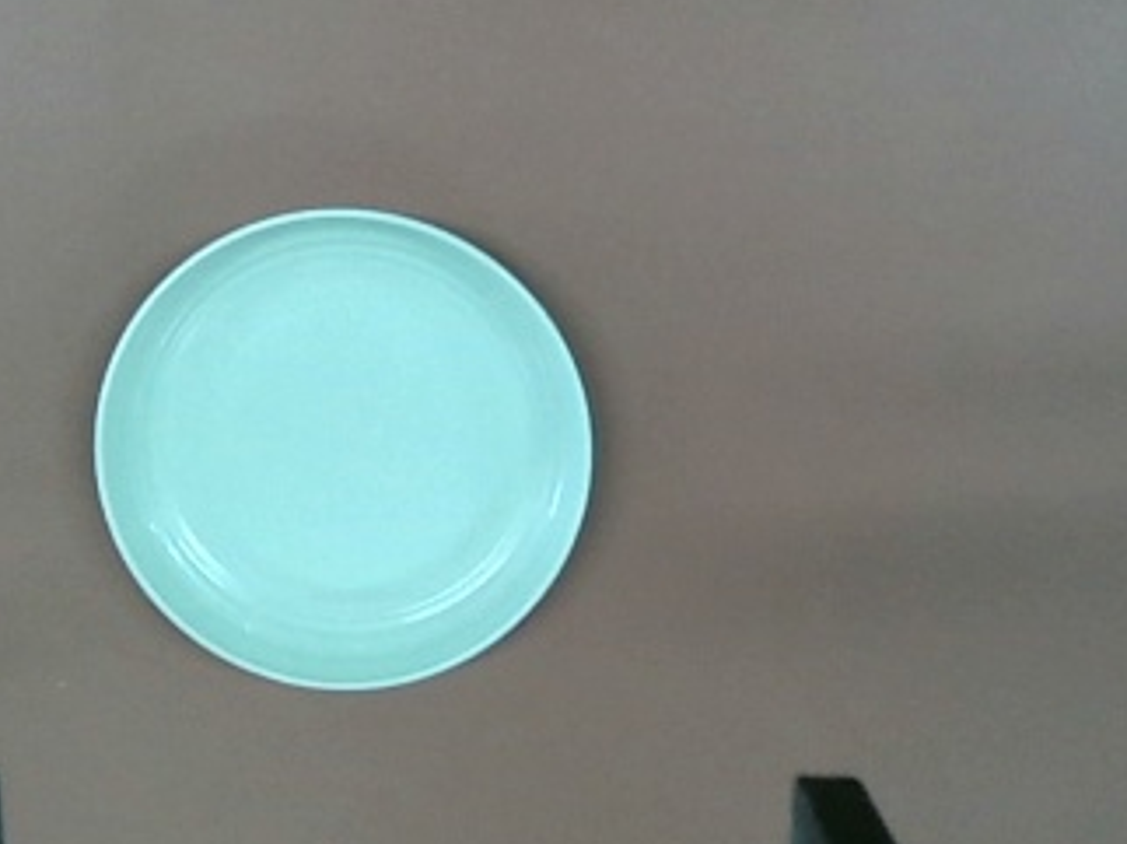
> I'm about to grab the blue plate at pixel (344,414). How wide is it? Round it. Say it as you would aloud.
Twenty centimetres.
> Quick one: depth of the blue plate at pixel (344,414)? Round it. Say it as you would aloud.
Fifty-six centimetres.
